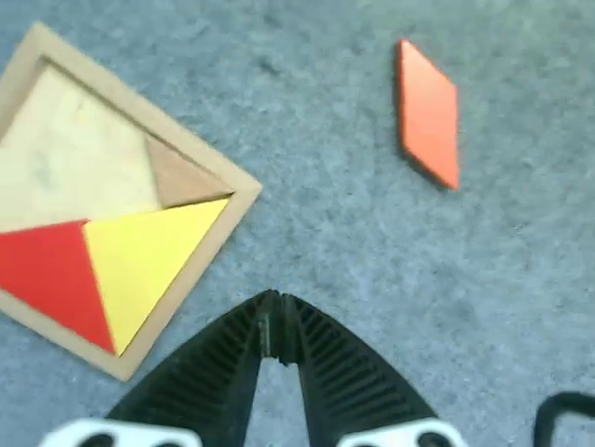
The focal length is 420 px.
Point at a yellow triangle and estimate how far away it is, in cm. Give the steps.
Pixel: (139, 251)
Endpoints: (93, 220), (174, 278)
Size in pixels = √((174 − 93)² + (278 − 220)²) = 100 px
Physical size ≈ 4.6 cm
Depth = focal length × physical size / size in pixels = 420 × 4.6 / 100 = 19.3 cm
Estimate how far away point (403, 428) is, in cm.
7.6
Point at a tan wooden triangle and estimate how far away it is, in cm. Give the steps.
Pixel: (184, 182)
Endpoints: (163, 206), (191, 161)
Size in pixels = √((191 − 163)² + (206 − 161)²) = 53 px
Physical size ≈ 2.5 cm
Depth = focal length × physical size / size in pixels = 420 × 2.5 / 53 = 19.8 cm
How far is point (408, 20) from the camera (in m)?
0.195
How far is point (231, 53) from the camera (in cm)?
19.3
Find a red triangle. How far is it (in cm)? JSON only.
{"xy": [46, 270], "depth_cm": 20.0}
